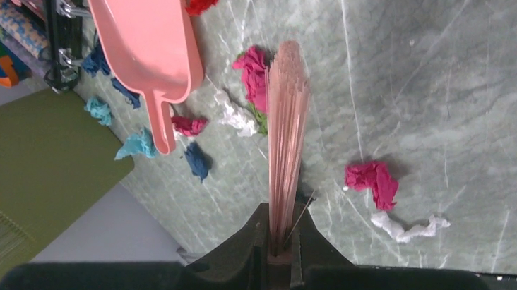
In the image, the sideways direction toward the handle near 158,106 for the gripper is left.
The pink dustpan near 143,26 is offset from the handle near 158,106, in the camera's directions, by 0.1 cm left, 8.2 cm up and 3.5 cm back.
